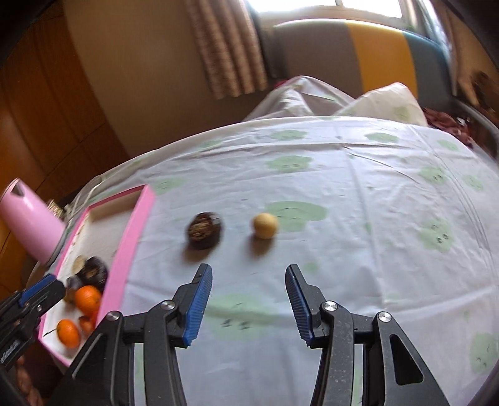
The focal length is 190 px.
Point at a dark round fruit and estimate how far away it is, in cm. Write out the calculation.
Pixel: (204, 230)
Endpoints: (201, 212), (206, 249)
Size in pixels = sqrt((206 - 201)^2 + (249 - 212)^2) = 37 px
Actual size: about 4.1 cm
Distance from the camera = focal length * actual size / size in pixels = 190 * 4.1 / 37 = 21.1 cm
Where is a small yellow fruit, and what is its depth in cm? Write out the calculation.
Pixel: (265, 225)
Endpoints: (265, 213), (265, 239)
Size in pixels = 239 - 213 = 26 px
Actual size: about 2.6 cm
Distance from the camera = focal length * actual size / size in pixels = 190 * 2.6 / 26 = 19.0 cm
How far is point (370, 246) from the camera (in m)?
0.16
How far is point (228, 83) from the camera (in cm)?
81.5
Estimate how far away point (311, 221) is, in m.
0.20
